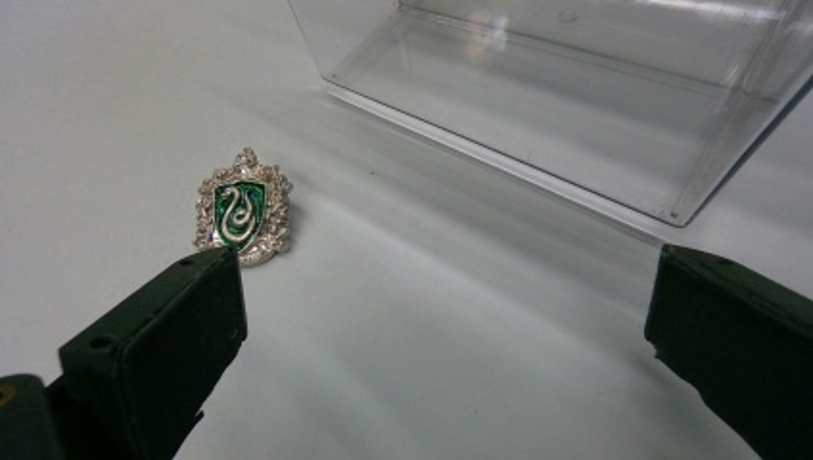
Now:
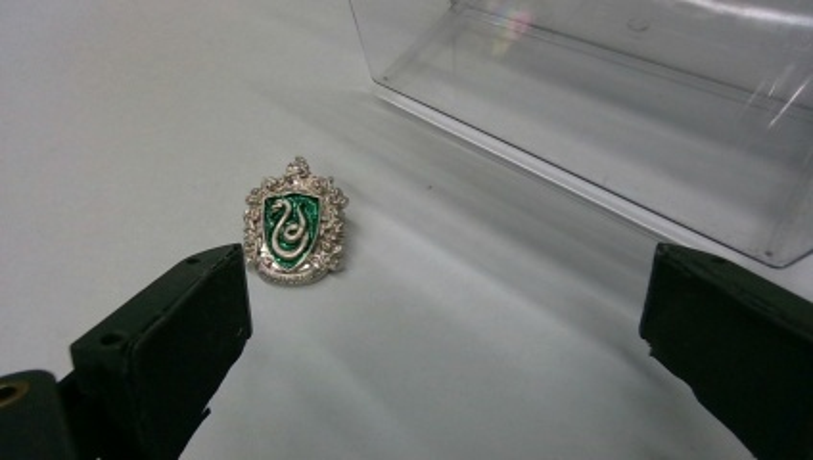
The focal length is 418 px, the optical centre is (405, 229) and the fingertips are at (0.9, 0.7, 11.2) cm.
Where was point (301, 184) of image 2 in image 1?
[249, 172]
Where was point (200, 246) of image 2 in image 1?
[161, 236]
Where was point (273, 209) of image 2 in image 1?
[222, 197]
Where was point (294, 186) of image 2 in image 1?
[242, 175]
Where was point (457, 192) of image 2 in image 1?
[398, 176]
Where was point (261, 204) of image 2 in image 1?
[212, 193]
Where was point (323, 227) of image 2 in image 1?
[268, 211]
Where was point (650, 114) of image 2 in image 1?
[577, 96]
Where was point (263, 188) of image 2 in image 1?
[214, 179]
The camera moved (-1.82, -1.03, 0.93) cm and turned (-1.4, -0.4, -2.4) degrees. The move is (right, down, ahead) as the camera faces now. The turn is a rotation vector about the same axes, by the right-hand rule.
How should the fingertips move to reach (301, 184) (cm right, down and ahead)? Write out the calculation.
In image 1: (249, 172)
Lens distortion: small
With the camera's turn undone = (249, 172) rotated by (1.4, 0.4, 2.4) degrees = (254, 155)
Disparity in x = 254 − 301 = -47 px
Pixels from centre = 254 − 405 = -151 px
Depth = (focal length × move right − pixels from centre × move ahead) / disparity = (418 × (-1.82) − (-151) × 0.93) / (-47) = (-760.76 − (-140.43)) / (-47) = -620.33 / (-47) = 13.2 cm
Right of the camera = (x − centre x) × depth / focal length = (301 − 405) × 13.2 / 418 = -3.3 cm
Down from the camera = (y − centre y) × depth / focal length = (184 − 229) × 13.2 / 418 = -1.4 cm
Offset = (right, down, depth) − fingertips = (-3.3, -1.4, 13.2) − (0.9, 0.7, 11.2) = (-4.2, -2.1, 2.0) cm
If I closed now, would that point be between the fingertips? no
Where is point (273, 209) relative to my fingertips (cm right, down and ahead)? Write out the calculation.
In image 1: (222, 197)
Lens distortion: small
With the camera's turn undone = (222, 197) rotated by (1.4, 0.4, 2.4) degrees = (227, 179)
Disparity in x = 227 − 273 = -46 px
Pixels from centre = 227 − 405 = -178 px
Depth = (focal length × move right − pixels from centre × move ahead) / disparity = (418 × (-1.82) − (-178) × 0.93) / (-46) = (-760.76 − (-165.54)) / (-46) = -595.22 / (-46) = 12.9 cm
Right of the camera = (x − centre x) × depth / focal length = (273 − 405) × 12.9 / 418 = -4.1 cm
Down from the camera = (y − centre y) × depth / focal length = (209 − 229) × 12.9 / 418 = -0.6 cm
Offset = (right, down, depth) − fingertips = (-4.1, -0.6, 12.9) − (0.9, 0.7, 11.2) = (-5.0, -1.3, 1.7) cm
If I closed now, would that point be between the fingertips? no
